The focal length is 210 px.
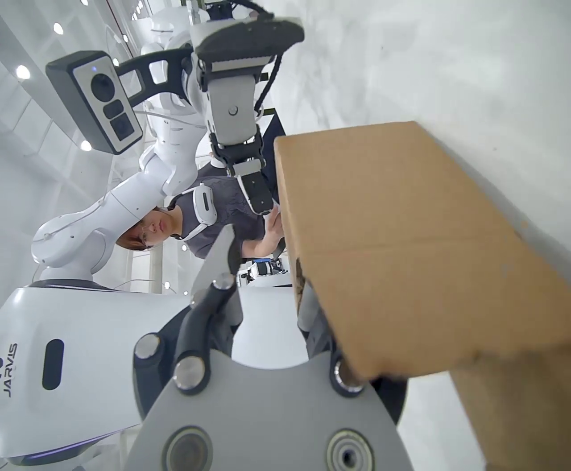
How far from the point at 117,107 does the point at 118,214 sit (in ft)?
1.25

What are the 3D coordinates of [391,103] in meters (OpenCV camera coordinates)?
(0.070, -0.075, 0.127)

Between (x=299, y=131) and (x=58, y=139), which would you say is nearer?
(x=299, y=131)

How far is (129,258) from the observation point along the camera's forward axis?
3932mm

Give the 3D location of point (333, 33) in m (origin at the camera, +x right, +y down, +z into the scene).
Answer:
(0.046, -0.161, 0.169)

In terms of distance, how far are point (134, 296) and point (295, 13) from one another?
0.52 meters

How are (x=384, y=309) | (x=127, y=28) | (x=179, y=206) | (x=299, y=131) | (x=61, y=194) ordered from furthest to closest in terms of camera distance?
(x=127, y=28), (x=61, y=194), (x=179, y=206), (x=299, y=131), (x=384, y=309)

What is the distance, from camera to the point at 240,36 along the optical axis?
0.10m

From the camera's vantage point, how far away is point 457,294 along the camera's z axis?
2.39 inches

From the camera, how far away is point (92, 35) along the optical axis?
4.49 metres

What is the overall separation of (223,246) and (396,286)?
0.07 m

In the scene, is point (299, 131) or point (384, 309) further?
point (299, 131)

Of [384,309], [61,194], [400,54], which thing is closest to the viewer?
[384,309]

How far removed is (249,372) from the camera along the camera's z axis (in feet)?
0.19

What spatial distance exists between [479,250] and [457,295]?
0.066 feet

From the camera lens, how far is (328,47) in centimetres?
18.5

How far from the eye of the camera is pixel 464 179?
0.275ft

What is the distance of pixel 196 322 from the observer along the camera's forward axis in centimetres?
6.6

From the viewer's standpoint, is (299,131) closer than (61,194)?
Yes

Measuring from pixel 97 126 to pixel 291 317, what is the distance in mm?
412

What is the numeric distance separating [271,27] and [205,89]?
7.1 cm

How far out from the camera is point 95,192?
454.1cm

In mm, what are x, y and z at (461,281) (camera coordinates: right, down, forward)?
(57, 18, 62)
